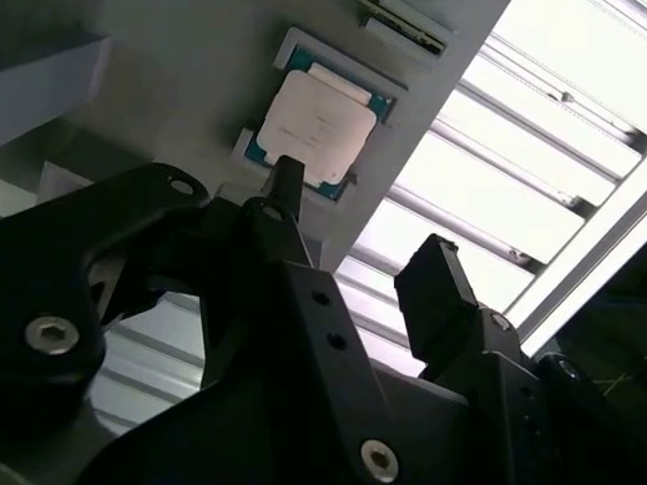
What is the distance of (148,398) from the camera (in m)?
0.330

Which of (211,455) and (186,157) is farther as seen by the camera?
(186,157)

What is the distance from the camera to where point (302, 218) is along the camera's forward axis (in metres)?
0.253

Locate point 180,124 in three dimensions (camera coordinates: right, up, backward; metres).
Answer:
(-0.067, 0.055, -0.231)

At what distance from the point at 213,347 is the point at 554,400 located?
72mm

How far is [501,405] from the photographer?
8.5cm

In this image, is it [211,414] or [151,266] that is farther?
[151,266]

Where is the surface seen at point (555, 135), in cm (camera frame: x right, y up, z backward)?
(11.2, 5.2, -23.6)

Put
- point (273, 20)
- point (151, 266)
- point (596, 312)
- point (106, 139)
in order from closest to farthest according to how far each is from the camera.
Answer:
point (151, 266) < point (273, 20) < point (106, 139) < point (596, 312)

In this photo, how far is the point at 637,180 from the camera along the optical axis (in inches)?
9.59

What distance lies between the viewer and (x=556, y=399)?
4.08 inches

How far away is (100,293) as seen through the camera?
0.089 m

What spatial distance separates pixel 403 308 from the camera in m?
0.147

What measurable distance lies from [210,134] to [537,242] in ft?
0.585

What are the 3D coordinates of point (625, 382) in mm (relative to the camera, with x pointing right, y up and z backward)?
(858, -397, -1381)

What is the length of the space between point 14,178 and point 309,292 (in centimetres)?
22.8

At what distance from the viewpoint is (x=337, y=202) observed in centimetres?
23.6

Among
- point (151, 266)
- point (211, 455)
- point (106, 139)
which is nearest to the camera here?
point (211, 455)

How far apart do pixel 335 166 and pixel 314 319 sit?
15.1cm

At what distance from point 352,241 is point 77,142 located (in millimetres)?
143

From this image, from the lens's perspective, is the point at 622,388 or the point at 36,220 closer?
the point at 36,220

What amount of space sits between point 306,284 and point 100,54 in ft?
0.595

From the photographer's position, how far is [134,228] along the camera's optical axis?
0.294ft
